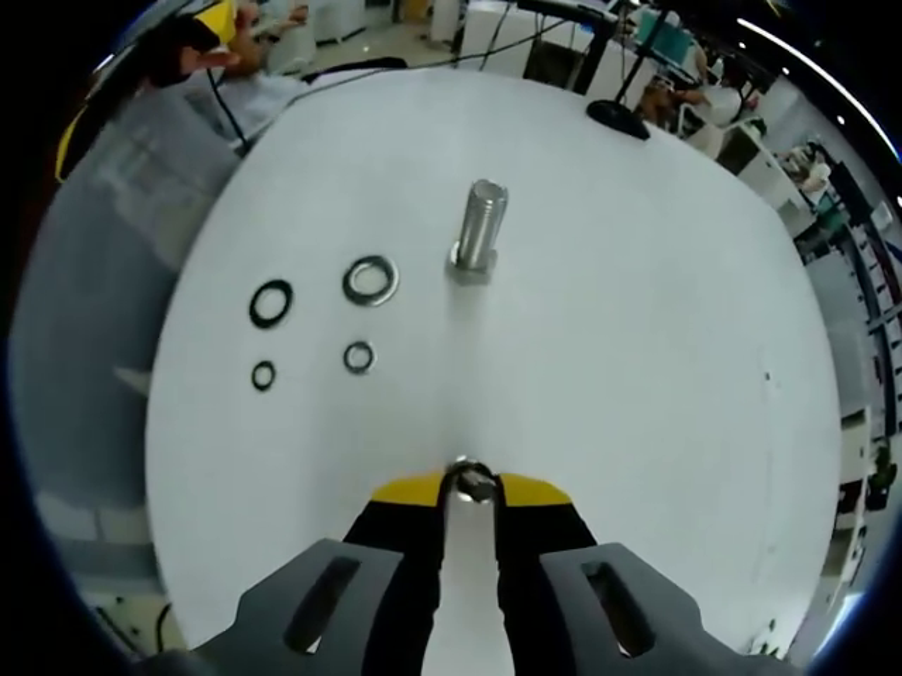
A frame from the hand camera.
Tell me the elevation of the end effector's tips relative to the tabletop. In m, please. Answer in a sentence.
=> To bring its tips level with the tabletop, the hand must descend 0.020 m.
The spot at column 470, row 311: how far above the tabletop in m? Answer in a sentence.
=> Relative to the tabletop, the height of the spot at column 470, row 311 is 0.000 m.
